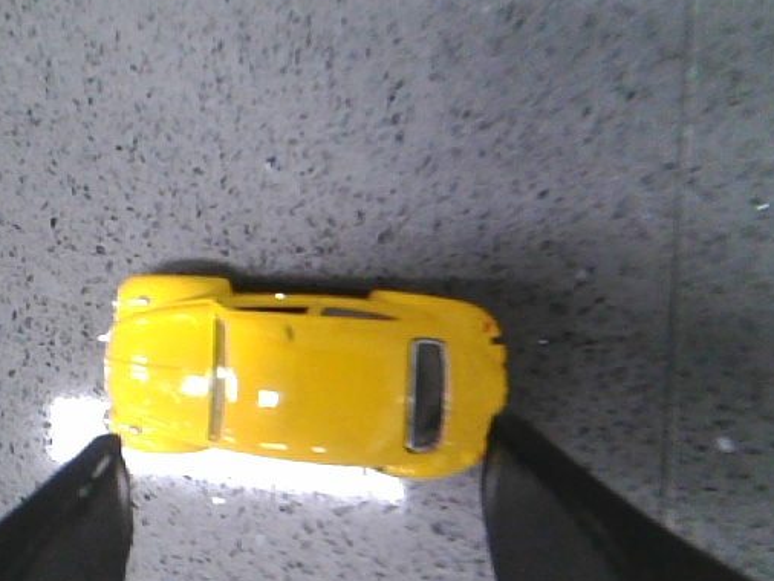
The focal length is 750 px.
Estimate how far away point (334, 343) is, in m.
0.173
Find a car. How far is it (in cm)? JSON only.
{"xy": [387, 381], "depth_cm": 17.2}
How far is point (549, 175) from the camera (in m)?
0.202
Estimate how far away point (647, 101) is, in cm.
19.9
